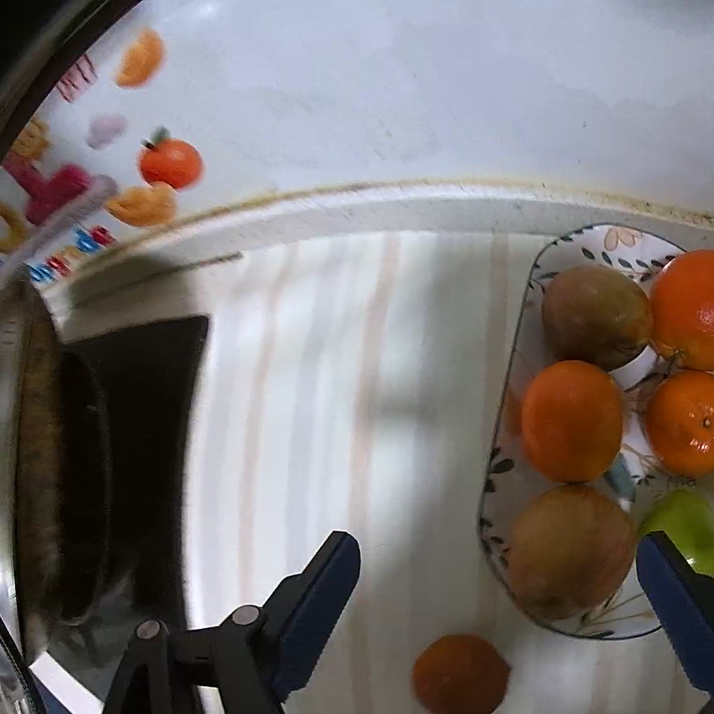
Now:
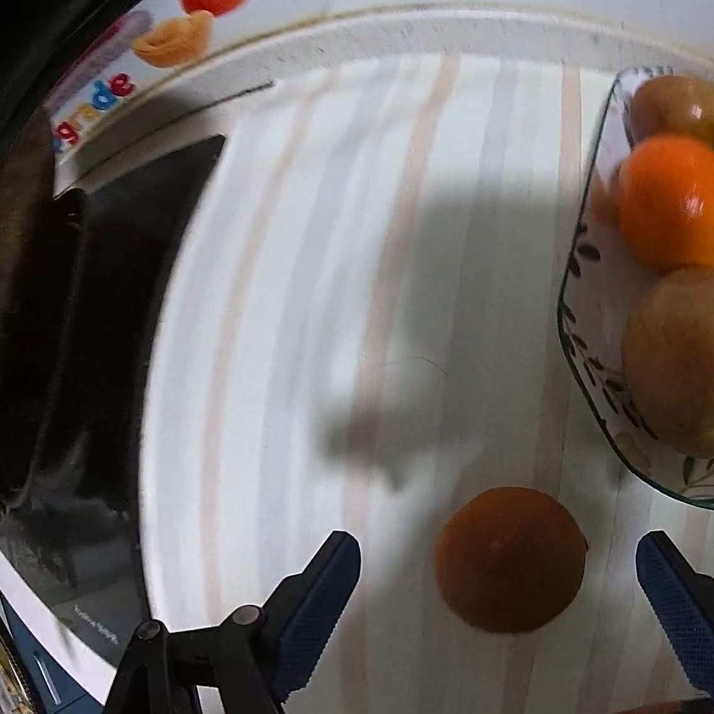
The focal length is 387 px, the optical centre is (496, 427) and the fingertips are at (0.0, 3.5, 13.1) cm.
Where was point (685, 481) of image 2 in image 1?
[581, 622]
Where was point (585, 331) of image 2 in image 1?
[502, 529]
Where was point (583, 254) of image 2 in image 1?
[497, 473]
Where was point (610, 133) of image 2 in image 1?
[526, 334]
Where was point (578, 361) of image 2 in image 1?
[495, 556]
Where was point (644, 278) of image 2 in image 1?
[546, 482]
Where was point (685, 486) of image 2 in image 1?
[581, 626]
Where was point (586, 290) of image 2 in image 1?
[502, 496]
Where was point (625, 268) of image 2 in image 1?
[533, 472]
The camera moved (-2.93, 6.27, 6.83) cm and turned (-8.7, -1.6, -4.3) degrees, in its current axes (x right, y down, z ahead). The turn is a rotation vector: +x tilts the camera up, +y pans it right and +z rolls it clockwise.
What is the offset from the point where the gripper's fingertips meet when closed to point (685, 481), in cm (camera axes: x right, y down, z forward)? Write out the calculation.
Same point in image 1: (581, 622)
Lens distortion: large, but it has little effect on this depth
Corrected for the turn = (581, 622) rotated by (8.7, 1.6, 4.3) degrees = (575, 560)
Shift in x = 575 - 685 = -110 px
Pixels from centre = 575 - 496 = 79 px
Depth = (focal length * move right - pixels from centre * move ahead) / shift = (387 * (-2.93) - 79 * 6.83) / (-110) = (-1133.91 - 539.57) / (-110) = -1673.48 / (-110) = 15.2 cm
Right of the camera ~ 8.2 cm
Down from the camera ~ 2.3 cm
Offset = (right, down, depth) - fingertips = (8.2, 2.3, 15.2) - (0.0, 3.5, 13.1) = (8.2, -1.2, 2.1) cm
Between the fingers? no
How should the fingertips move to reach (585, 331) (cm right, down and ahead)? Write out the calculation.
Same point in image 1: (502, 529)
Lens distortion: small
Corrected for the turn = (502, 529) rotated by (8.7, 1.6, 4.3) degrees = (507, 469)
Shift in y = 469 - 331 = 138 px
Pixels from centre = 469 - 427 = 42 px
Depth = (focal length * move down - pixels from centre * move ahead) / shift = (387 * 6.27 - 42 * 6.83) / 138 = (2426.49 - 286.86) / 138 = 2139.63 / 138 = 15.5 cm
Right of the camera ~ 3.7 cm
Down from the camera ~ -4.0 cm
Offset = (right, down, depth) - fingertips = (3.7, -4.0, 15.5) - (0.0, 3.5, 13.1) = (3.7, -7.5, 2.4) cm
Between the fingers? no
